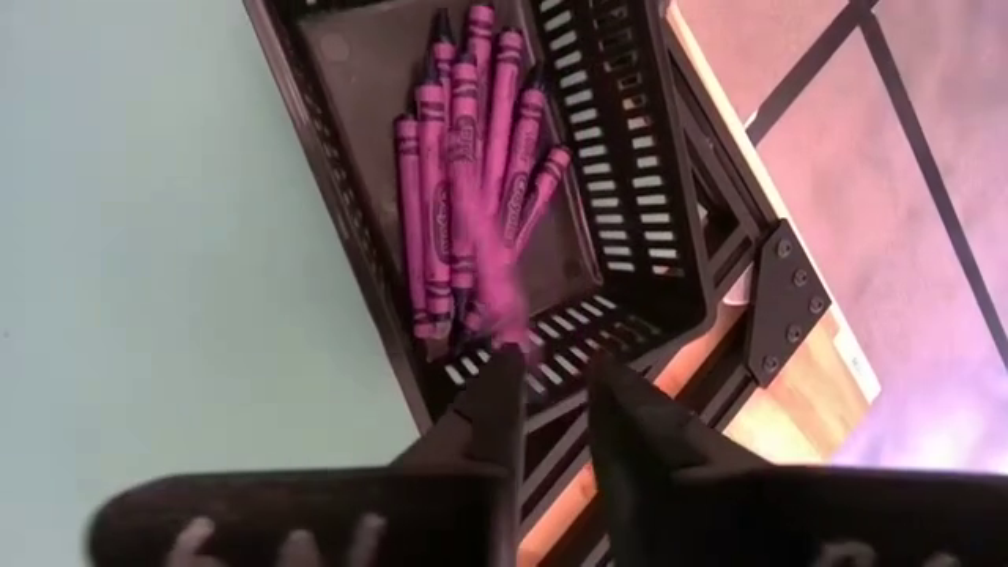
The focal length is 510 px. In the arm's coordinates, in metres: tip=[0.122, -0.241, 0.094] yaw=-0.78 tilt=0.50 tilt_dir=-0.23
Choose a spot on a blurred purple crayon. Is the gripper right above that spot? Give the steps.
Blurred purple crayon: pixel (503, 300)
Spot straight below the gripper: (439, 313)
Gap right in the picture ≈ 0.025 m
Gap up in the picture ≈ 0.004 m
Picture right, in the arm's axes = (cos(yaw), sin(yaw)) = (cos(-0.78), sin(-0.78)) = (0.711, -0.703)
Picture up, in the arm's axes = (-sin(yaw), cos(yaw)) = (0.703, 0.711)
Move = gap right · picture right + gap up · picture up = 0.025 · (0.711, -0.703) + 0.004 · (0.703, 0.711) = (0.021, -0.015) m
Goal = tip + move = (0.122, -0.241) + (0.021, -0.015) = (0.143, -0.256) m
Length of the move = √(0.021² + (-0.015)²) = 0.026 m
Lined up (within 0.02 m)? 0.026 ≥ 0.02, so no
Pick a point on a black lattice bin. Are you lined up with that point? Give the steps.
Black lattice bin: pixel (632, 188)
Spot straight below the gripper: (439, 313)
Gap right in the picture ≈ 0.068 m
Gap up in the picture ≈ 0.046 m
Picture right, in the arm's axes = (cos(yaw), sin(yaw)) = (cos(-0.78), sin(-0.78)) = (0.711, -0.703)
Picture up, in the arm's axes = (-sin(yaw), cos(yaw)) = (0.703, 0.711)
Move = gap right · picture right + gap up · picture up = 0.068 · (0.711, -0.703) + 0.046 · (0.703, 0.711) = (0.081, -0.015) m
Goal = tip + move = (0.122, -0.241) + (0.081, -0.015) = (0.203, -0.256) m
Length of the move = √(0.081² + (-0.015)²) = 0.082 m
Lined up (within 0.02 m)? 0.082 ≥ 0.02, so no
